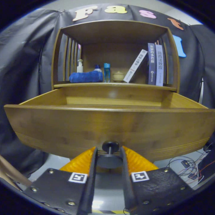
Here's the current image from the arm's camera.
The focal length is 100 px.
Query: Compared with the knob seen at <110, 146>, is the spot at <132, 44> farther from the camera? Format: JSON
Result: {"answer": true}
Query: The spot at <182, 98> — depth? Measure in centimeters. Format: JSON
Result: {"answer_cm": 26.1}
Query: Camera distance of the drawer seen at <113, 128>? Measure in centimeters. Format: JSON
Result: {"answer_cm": 13.7}
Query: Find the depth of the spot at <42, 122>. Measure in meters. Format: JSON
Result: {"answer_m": 0.145}
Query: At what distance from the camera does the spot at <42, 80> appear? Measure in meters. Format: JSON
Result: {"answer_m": 0.657}
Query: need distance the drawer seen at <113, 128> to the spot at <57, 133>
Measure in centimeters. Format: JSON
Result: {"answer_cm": 10.0}
